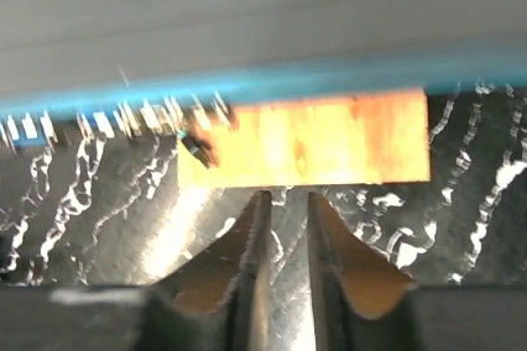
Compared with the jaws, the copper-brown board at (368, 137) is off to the right.
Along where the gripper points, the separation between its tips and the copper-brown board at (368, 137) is 19 centimeters.
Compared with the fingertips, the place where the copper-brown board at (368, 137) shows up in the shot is higher.
